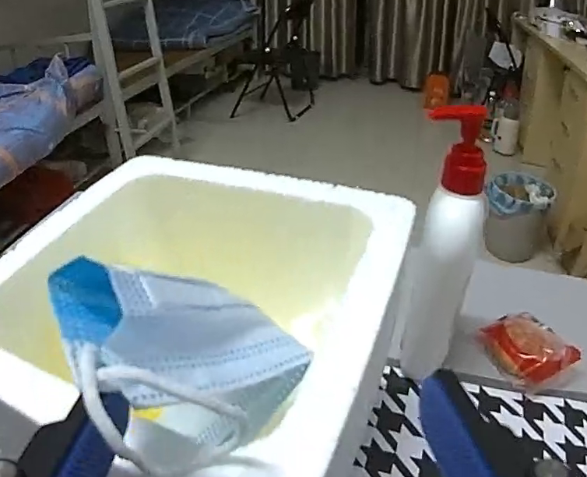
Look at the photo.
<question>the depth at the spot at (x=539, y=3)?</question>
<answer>2.92 metres.</answer>
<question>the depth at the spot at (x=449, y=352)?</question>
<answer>0.37 metres.</answer>
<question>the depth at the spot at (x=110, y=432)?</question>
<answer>0.09 metres.</answer>
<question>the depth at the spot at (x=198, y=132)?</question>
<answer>2.77 metres.</answer>
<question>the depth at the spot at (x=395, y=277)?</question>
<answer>0.19 metres.</answer>
